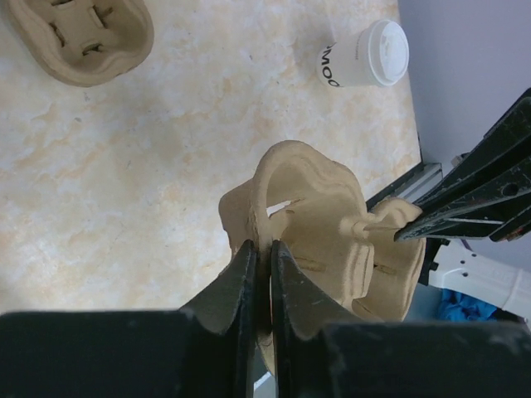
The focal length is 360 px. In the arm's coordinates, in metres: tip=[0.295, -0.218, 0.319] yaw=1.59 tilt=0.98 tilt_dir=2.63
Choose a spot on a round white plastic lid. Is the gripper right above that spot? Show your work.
Round white plastic lid: pixel (388, 49)
Spot straight below the gripper: (97, 199)
Gap right in the picture ≈ 0.345 m
Gap up in the picture ≈ 0.197 m
Picture right, in the arm's axes = (cos(yaw), sin(yaw)) = (cos(1.59), sin(1.59)) = (-0.019, 1.000)
Picture up, in the arm's axes = (-sin(yaw), cos(yaw)) = (-1.000, -0.019)
Move = gap right × picture right + gap up × picture up = 0.345 × (-0.019, 1.000) + 0.197 × (-1.000, -0.019) = (-0.204, 0.341) m
Goal = tip + move = (0.295, -0.218) + (-0.204, 0.341) = (0.091, 0.123) m
Length of the move = √((-0.204)² + 0.341²) = 0.397 m
Lined up (within 0.02 m)? 0.397 ≥ 0.02, so no
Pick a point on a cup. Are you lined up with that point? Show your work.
Cup: pixel (364, 60)
Spot straight below the gripper: (97, 199)
Gap right in the picture ≈ 0.317 m
Gap up in the picture ≈ 0.182 m
Picture right, in the arm's axes = (cos(yaw), sin(yaw)) = (cos(1.59), sin(1.59)) = (-0.019, 1.000)
Picture up, in the arm's axes = (-sin(yaw), cos(yaw)) = (-1.000, -0.019)
Move = gap right × picture right + gap up × picture up = 0.317 × (-0.019, 1.000) + 0.182 × (-1.000, -0.019) = (-0.188, 0.314) m
Goal = tip + move = (0.295, -0.218) + (-0.188, 0.314) = (0.107, 0.096) m
Length of the move = √((-0.188)² + 0.314²) = 0.366 m
Lined up (within 0.02 m)? 0.366 ≥ 0.02, so no
